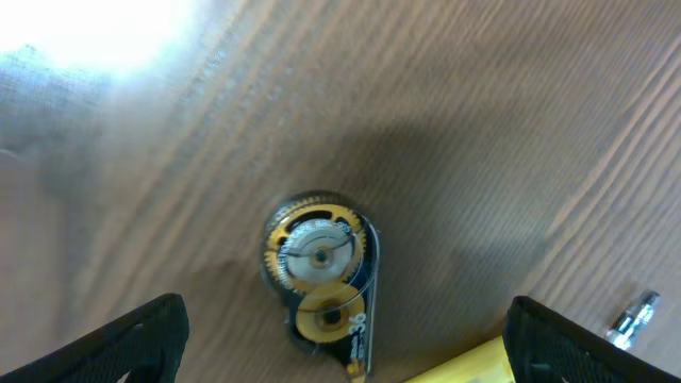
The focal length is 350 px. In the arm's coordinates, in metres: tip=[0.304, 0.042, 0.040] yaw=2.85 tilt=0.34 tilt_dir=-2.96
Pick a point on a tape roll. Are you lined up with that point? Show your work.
Tape roll: at (322, 326)
Going straight down, the gripper lands at: (306, 246)
Error right in the image ≈ 0.006 m
Error up in the image ≈ -0.038 m
Image right, in the arm's axes = (cos(yaw), sin(yaw)) = (cos(2.85), sin(2.85)) = (-0.958, 0.287)
Image up, in the arm's axes = (-sin(yaw), cos(yaw)) = (-0.287, -0.958)
Move = error right × image right + error up × image up = 0.006 × (-0.958, 0.287) + (-0.038) × (-0.287, -0.958) = (0.005, 0.038) m
Target = tip + move = (0.304, 0.042) + (0.005, 0.038) = (0.309, 0.080) m
Length of the move = √(0.005² + 0.038²) = 0.038 m
Lined up (within 0.02 m)? 0.038 ≥ 0.02, so no
